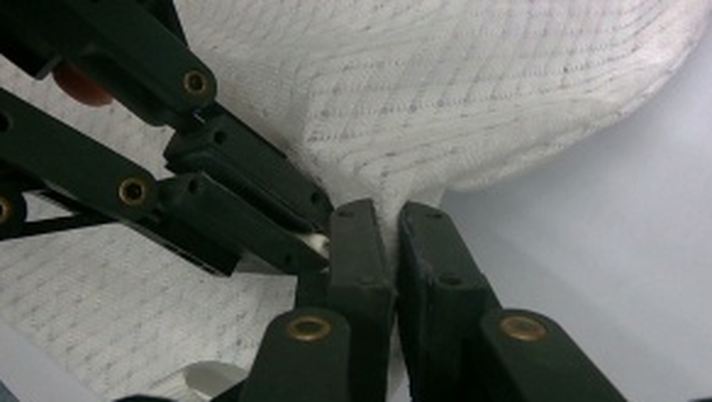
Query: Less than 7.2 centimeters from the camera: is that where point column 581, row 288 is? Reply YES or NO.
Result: NO
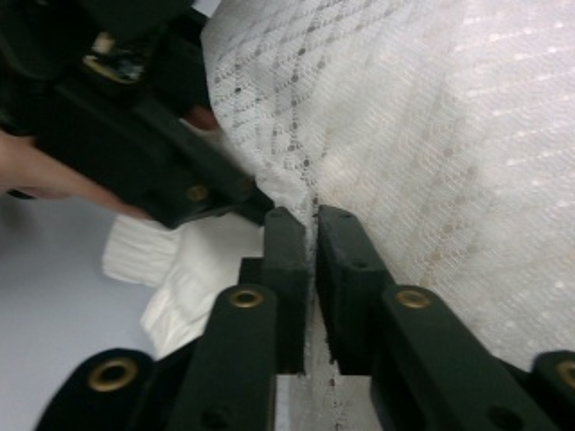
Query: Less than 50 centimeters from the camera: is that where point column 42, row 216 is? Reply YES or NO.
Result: YES
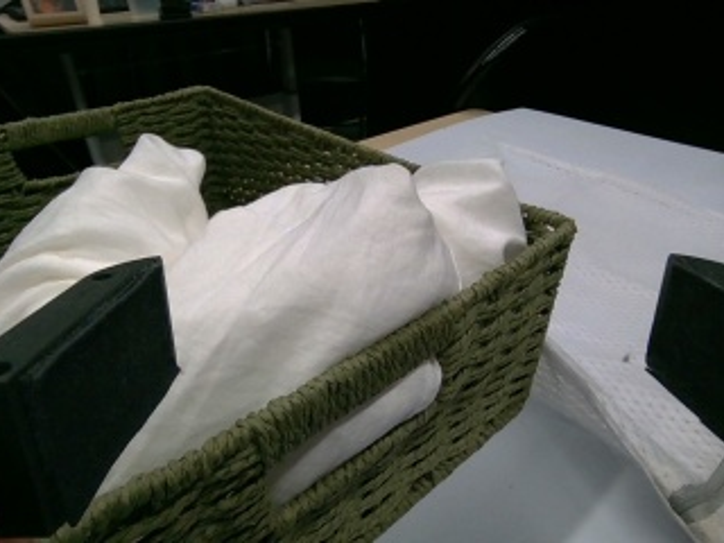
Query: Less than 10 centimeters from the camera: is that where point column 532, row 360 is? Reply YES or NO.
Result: NO
